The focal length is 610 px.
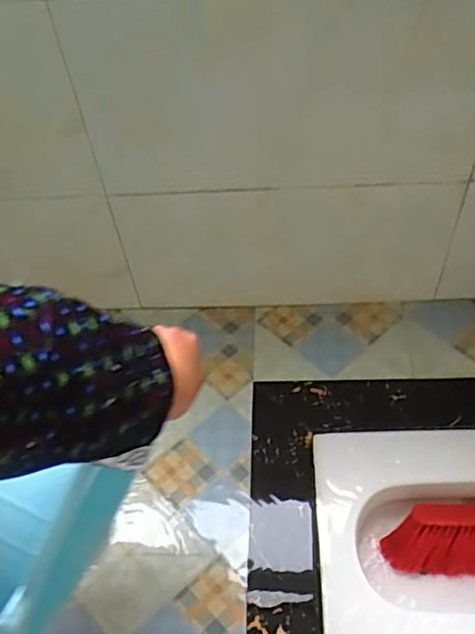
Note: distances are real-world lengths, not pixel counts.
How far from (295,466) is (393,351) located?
0.303m

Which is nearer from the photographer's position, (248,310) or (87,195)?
(87,195)

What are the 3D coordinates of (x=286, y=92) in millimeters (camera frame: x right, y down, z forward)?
(71, -308, 945)

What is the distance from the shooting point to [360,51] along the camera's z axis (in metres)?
0.897

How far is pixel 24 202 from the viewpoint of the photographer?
110.6 centimetres

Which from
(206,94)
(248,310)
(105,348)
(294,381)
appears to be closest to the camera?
(105,348)

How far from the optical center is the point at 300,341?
47.48 inches

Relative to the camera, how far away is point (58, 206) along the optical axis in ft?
3.650

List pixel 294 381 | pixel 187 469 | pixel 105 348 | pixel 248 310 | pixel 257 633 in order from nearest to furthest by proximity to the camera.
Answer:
1. pixel 105 348
2. pixel 257 633
3. pixel 187 469
4. pixel 294 381
5. pixel 248 310

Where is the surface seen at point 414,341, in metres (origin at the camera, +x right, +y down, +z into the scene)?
(0.341, 0.055, 1.180)

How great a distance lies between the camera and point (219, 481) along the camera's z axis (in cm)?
102.1

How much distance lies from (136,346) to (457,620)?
73.9 cm

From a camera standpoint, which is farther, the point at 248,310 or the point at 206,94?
the point at 248,310

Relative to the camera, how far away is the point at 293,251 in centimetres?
117.3

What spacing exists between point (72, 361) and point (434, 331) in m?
0.965

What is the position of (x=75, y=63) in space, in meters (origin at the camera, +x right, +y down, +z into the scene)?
(-0.219, -0.329, 0.903)

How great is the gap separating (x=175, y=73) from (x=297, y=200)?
29.1 centimetres

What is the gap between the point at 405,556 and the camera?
96.7 cm

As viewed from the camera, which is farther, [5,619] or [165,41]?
[165,41]

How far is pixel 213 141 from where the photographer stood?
1.000m

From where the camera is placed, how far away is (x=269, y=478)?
1026mm

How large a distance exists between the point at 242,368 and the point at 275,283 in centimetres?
18.3

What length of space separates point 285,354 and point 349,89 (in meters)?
0.466
